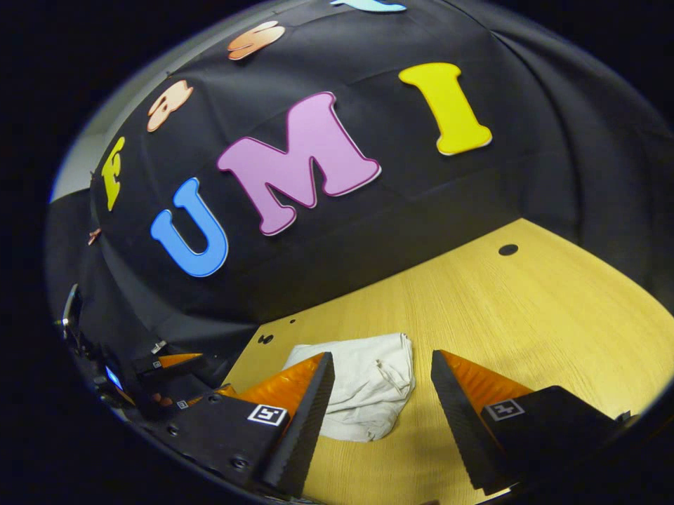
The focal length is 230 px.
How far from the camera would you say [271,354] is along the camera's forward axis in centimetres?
68.0

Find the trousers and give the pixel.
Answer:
(364, 382)

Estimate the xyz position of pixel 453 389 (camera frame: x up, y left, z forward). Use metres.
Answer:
(-0.083, -0.058, 0.086)

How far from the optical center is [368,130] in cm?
46.1

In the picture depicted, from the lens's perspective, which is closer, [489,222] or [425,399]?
[425,399]

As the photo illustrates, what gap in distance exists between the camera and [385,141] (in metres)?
0.469

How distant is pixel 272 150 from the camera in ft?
1.664

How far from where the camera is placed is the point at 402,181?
1.697ft

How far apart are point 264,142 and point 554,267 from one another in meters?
0.790

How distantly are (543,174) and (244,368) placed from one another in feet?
4.162

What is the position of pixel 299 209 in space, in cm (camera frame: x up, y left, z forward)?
(13.0, 10.3, 58.7)

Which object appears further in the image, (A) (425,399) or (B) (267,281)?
(B) (267,281)

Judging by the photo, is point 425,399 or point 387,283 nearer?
point 425,399

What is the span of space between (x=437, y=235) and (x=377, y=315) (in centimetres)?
30.5

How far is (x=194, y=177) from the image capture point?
0.565 m

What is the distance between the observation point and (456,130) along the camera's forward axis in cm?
43.4

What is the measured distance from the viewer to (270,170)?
1.754 feet

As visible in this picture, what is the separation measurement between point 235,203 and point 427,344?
638mm
